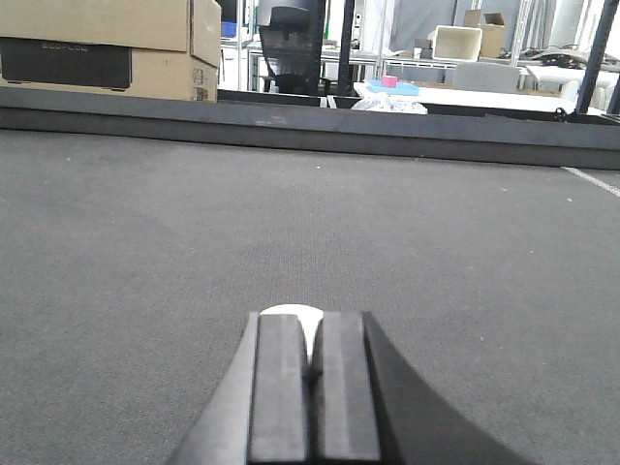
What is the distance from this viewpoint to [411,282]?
0.47 meters

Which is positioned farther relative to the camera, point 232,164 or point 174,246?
point 232,164

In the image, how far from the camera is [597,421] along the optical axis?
307 mm

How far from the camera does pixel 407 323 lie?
1.313 ft

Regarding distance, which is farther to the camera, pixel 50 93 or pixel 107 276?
pixel 50 93

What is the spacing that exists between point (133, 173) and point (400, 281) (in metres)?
0.47

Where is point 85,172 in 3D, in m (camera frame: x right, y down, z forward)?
(-0.333, -0.066, 0.718)

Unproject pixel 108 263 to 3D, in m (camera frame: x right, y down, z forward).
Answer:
(-0.193, 0.045, 0.464)

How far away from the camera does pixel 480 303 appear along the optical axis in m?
0.44

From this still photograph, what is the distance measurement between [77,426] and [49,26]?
78.2cm

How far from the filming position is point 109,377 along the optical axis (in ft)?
1.05

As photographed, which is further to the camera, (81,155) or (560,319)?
(81,155)

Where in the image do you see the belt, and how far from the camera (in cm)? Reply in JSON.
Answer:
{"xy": [195, 223], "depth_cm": 57.1}

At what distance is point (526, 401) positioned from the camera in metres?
0.32

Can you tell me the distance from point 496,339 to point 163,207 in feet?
1.37

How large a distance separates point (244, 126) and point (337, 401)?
2.729ft

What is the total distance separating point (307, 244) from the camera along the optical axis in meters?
0.53

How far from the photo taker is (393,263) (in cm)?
50.1
